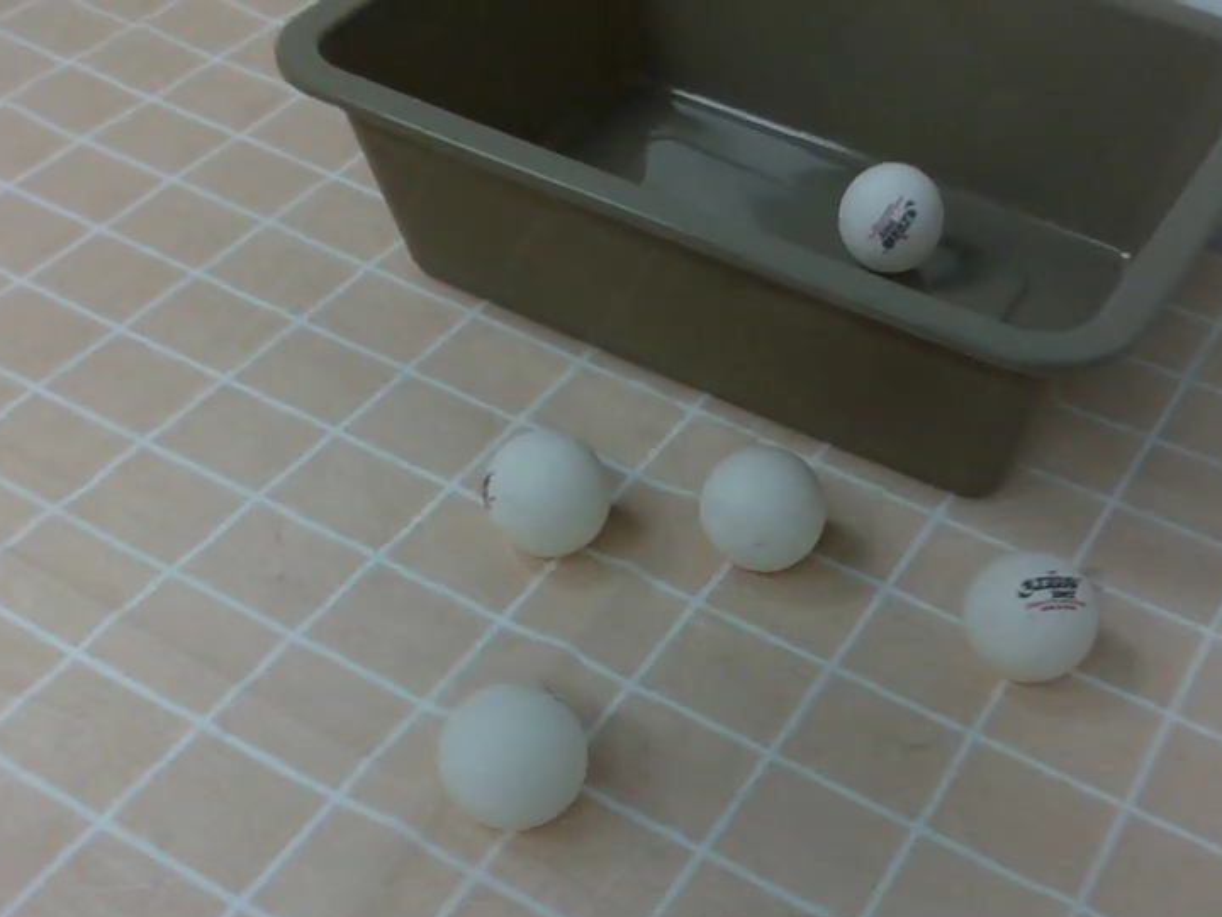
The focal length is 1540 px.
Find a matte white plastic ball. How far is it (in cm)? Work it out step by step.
Location: (1027, 600)
Edge pixels: (964, 618), (1097, 618)
Span in the image = 1097 - 964 = 133 px
Real span: about 3.8 cm
Depth = focal length * real span / span in the image = 1540 * 3.8 / 133 = 44.0 cm
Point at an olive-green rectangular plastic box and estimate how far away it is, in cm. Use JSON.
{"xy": [703, 133], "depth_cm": 66.1}
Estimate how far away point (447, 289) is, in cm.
58.2
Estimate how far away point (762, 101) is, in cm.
66.4
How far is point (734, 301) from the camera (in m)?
0.495
